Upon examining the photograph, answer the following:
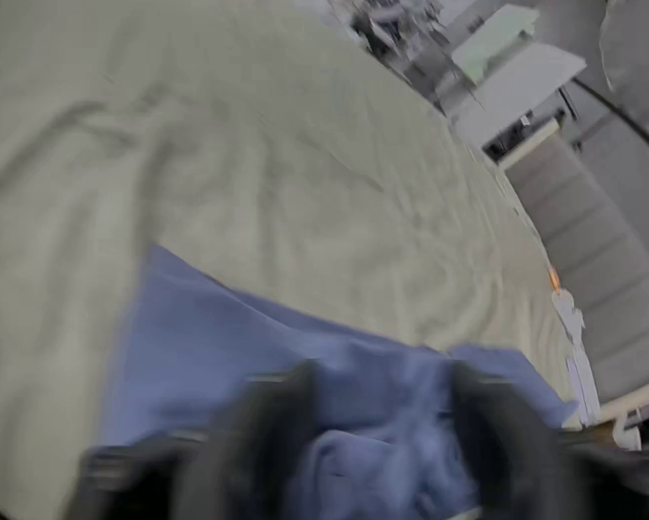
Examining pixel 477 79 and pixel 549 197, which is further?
pixel 477 79

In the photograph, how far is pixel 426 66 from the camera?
414.7cm

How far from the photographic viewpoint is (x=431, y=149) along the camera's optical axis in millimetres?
609

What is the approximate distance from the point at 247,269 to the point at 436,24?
4361mm

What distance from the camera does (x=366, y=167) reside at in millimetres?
367

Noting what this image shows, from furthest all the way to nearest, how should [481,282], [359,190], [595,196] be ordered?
1. [595,196]
2. [481,282]
3. [359,190]

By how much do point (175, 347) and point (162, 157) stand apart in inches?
5.73

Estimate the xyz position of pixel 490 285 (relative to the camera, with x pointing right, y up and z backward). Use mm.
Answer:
(280, -48, -422)

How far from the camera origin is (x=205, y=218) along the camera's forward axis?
0.194 m

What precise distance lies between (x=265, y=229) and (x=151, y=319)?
0.377ft

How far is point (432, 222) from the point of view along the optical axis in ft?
1.333

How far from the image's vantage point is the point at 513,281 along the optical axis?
50.6 centimetres

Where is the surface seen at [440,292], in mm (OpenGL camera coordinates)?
(140, -41, -323)

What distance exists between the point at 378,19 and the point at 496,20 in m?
1.944

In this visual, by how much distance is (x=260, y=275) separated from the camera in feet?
0.656

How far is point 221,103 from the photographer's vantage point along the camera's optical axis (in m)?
0.257

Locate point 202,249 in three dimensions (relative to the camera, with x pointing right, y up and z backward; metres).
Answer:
(-0.083, 0.006, -0.182)

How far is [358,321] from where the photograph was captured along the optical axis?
230mm

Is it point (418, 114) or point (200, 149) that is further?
point (418, 114)

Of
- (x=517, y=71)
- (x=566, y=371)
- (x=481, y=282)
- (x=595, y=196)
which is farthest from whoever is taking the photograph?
(x=517, y=71)

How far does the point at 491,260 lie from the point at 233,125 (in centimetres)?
50.0

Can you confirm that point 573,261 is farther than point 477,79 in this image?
No

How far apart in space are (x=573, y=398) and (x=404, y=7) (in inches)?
164.03
